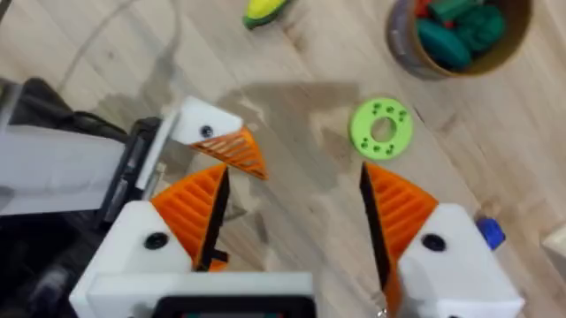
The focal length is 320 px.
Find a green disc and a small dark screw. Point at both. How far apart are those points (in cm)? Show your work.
Green disc: at (378, 109), depth ≈ 44.5 cm
Small dark screw: at (157, 238), depth ≈ 14.3 cm
Offset in the image plane ≈ 20.8 cm
Depth offset = 44.5 − 14.3 = 30.2 cm
Total distance = √(offset in the image plane² + depth offset²) = √(20.8² + 30.2²) = 36.7 cm
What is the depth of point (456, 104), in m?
0.471
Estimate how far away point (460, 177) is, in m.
0.493
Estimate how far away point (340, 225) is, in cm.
49.5
